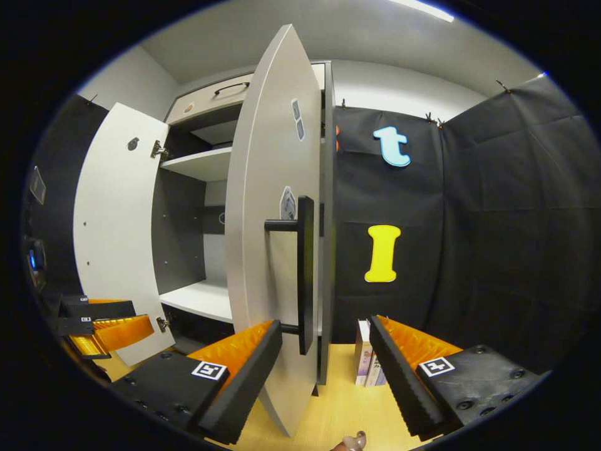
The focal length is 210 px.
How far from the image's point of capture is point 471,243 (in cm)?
68.8

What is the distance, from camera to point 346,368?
1.742ft

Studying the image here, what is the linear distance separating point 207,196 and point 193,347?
0.63m

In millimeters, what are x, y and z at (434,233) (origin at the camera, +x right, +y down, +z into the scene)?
(676, 45, 850)

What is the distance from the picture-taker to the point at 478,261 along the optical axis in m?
0.63

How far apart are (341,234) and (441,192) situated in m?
0.60

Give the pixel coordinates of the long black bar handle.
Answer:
[303,269]

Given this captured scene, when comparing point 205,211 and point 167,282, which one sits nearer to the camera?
point 167,282

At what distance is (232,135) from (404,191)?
2.682 feet

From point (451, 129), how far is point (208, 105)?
1193mm

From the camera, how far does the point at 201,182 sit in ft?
2.31

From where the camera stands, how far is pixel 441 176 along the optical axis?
0.85 metres

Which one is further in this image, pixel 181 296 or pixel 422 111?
pixel 422 111

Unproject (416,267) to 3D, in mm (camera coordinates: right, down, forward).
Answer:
(571, 238, 859)

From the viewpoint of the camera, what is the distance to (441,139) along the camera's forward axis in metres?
0.85

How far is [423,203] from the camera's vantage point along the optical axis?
33.93 inches

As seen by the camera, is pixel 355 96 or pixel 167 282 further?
pixel 355 96

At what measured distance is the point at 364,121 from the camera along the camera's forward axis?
36.01 inches
